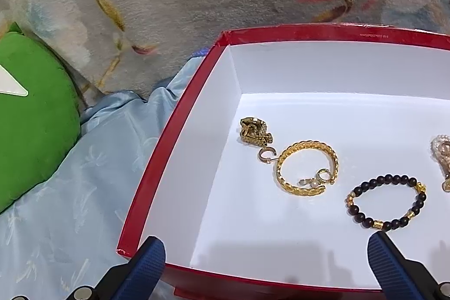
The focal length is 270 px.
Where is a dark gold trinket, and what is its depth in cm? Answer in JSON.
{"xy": [254, 133], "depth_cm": 27.6}
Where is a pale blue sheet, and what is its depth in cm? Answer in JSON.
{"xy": [60, 226], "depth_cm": 23.4}
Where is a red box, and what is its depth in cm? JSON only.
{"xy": [173, 144], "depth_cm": 18.8}
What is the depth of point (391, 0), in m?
0.261
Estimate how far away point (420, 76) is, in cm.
27.1
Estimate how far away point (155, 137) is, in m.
0.291
